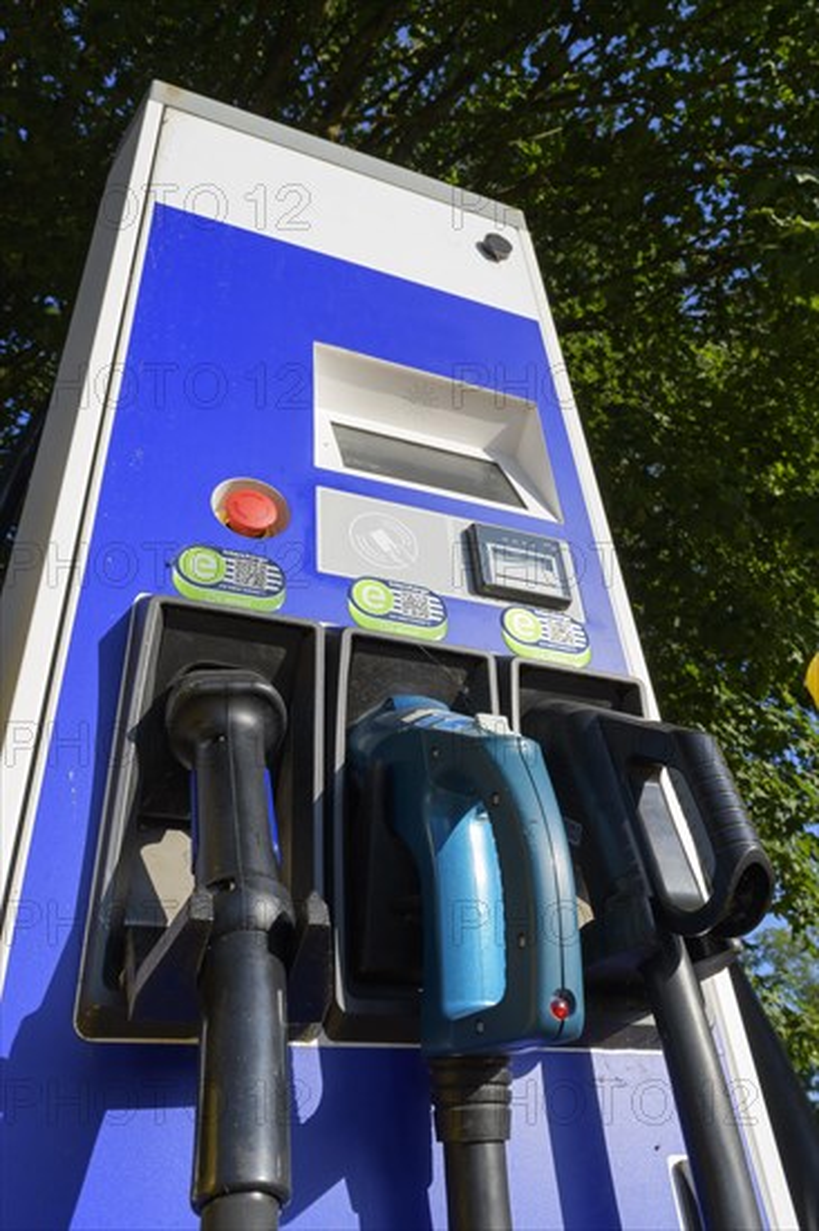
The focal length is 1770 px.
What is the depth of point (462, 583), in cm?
145.7
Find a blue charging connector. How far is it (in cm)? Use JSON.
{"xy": [479, 876], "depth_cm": 116.2}
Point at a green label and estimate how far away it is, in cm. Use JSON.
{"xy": [229, 578], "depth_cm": 135.1}
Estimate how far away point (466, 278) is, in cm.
174.8
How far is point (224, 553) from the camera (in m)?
1.362
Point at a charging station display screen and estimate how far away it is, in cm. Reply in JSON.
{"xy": [424, 466], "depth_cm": 159.3}
